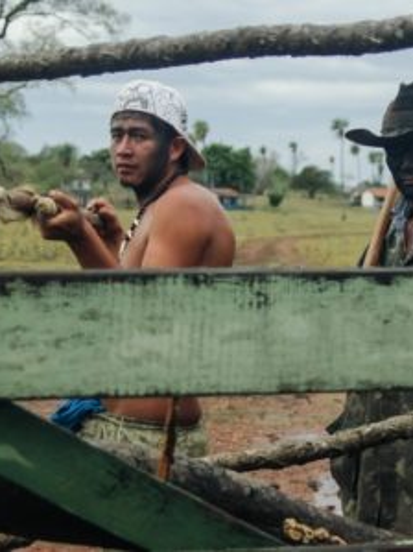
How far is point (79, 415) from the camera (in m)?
3.346
